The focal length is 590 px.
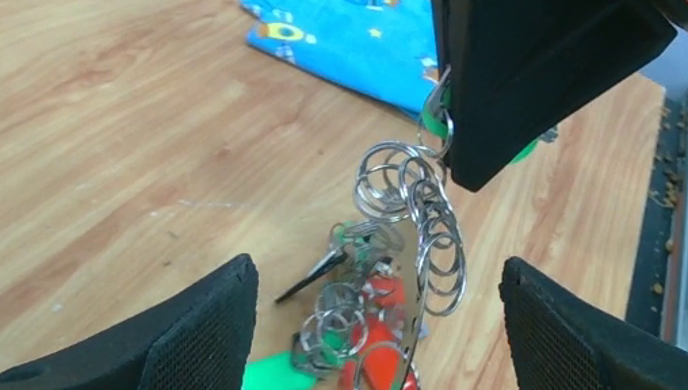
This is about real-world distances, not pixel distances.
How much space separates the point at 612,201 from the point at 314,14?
0.917 feet

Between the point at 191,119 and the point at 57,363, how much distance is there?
1.007 feet

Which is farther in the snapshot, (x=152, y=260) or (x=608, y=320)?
(x=152, y=260)

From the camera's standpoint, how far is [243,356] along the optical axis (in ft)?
0.445

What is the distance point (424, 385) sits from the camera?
0.283 meters

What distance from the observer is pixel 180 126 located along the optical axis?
368mm

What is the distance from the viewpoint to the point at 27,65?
1.220 ft

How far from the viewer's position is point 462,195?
392 millimetres

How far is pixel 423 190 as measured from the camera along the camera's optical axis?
0.194m

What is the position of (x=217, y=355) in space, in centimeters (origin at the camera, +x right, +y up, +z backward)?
(-2.4, -3.1, -11.5)

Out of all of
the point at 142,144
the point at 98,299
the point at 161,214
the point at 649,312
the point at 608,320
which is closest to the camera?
the point at 608,320

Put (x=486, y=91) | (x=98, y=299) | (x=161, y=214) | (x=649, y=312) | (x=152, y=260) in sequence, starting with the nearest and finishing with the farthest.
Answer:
(x=486, y=91) < (x=98, y=299) < (x=152, y=260) < (x=161, y=214) < (x=649, y=312)

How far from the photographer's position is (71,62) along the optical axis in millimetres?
384

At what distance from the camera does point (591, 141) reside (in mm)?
484

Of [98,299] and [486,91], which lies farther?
[98,299]

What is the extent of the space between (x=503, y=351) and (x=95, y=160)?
9.72 inches

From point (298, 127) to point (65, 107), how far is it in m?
0.141

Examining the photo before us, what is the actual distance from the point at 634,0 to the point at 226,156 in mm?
259

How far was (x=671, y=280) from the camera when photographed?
0.410m

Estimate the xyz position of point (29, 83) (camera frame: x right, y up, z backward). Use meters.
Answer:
(-0.189, 0.067, -0.361)

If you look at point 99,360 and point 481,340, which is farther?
point 481,340

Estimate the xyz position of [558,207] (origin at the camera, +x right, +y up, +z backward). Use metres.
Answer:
(0.154, -0.009, -0.409)

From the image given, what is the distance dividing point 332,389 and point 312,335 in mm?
27
